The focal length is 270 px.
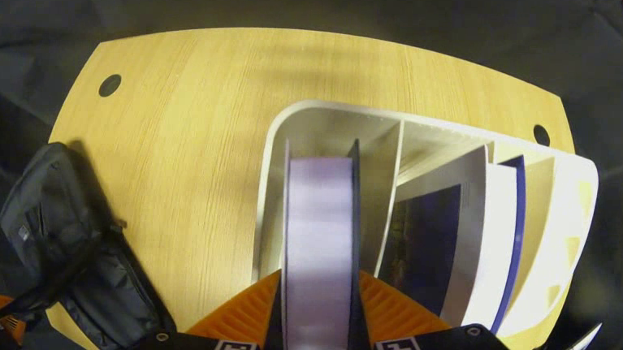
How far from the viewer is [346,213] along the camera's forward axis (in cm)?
13.1

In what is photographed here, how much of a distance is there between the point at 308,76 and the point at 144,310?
46.0 centimetres

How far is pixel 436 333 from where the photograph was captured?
0.222 feet

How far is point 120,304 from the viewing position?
25.3 centimetres

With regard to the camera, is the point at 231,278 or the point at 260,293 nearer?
the point at 260,293

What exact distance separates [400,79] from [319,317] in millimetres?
395

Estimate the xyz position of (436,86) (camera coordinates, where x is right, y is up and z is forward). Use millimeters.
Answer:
(212, 168, 381)

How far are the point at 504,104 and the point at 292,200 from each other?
0.488m

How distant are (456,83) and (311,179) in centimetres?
40.9

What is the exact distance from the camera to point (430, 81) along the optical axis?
0.383 m

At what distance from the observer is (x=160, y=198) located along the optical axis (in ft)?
1.032

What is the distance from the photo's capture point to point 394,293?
11.2cm

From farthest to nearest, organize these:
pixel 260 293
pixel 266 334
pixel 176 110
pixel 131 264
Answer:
pixel 176 110
pixel 131 264
pixel 260 293
pixel 266 334

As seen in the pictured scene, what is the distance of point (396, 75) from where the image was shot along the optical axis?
0.382 meters

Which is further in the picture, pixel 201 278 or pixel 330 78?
pixel 330 78

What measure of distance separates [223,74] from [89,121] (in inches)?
11.17

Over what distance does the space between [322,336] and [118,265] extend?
1.050 feet

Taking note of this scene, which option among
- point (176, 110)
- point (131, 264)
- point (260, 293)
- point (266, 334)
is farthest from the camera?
point (176, 110)

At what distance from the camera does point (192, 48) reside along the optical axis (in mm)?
386

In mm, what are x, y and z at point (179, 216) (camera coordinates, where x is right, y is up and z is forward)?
(-174, -63, 310)

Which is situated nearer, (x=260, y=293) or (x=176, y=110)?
(x=260, y=293)

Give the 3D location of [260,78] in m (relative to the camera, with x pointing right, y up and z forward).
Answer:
(-0.078, 0.167, 0.368)

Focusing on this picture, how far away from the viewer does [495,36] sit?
29.9 centimetres
